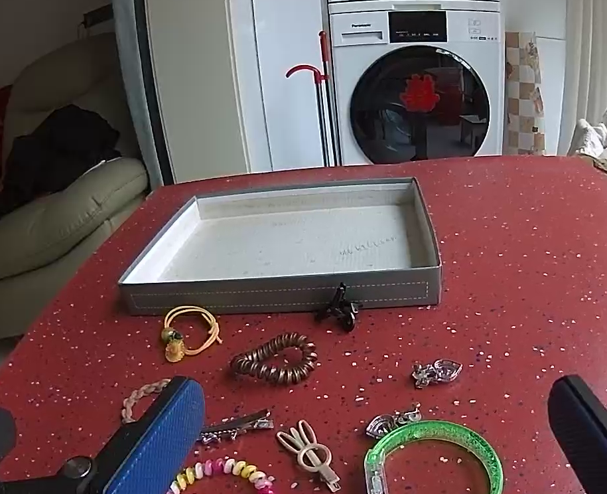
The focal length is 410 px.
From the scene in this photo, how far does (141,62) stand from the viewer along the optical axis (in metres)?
1.10

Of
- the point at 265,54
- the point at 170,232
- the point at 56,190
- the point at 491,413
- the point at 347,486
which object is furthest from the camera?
the point at 265,54

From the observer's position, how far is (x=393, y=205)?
49.0 centimetres

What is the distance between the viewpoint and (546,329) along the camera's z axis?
265 millimetres

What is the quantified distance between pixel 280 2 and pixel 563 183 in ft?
3.77

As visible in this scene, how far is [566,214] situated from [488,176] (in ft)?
0.51

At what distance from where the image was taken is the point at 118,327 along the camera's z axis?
360mm

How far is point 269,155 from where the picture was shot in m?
1.50

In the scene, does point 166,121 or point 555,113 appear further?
point 555,113

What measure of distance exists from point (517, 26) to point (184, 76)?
47.14 inches

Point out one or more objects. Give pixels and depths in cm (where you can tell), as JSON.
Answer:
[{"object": "green bangle", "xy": [434, 481]}, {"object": "yellow flower tie", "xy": [190, 332]}, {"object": "cream rabbit clip", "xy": [310, 451], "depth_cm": 21.3}, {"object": "brown coil tie", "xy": [274, 358]}, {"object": "shallow grey tray", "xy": [280, 294], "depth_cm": 33.0}]

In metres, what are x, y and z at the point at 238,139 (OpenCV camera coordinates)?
(-0.199, -0.317, 1.174)

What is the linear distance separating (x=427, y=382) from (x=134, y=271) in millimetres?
292

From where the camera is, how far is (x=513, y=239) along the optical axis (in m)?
0.39

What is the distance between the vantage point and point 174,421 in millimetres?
93

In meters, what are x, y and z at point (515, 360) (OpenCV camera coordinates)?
(0.144, 0.079, 0.246)

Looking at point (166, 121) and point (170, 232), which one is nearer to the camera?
point (170, 232)

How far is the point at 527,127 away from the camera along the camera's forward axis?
1.32 meters
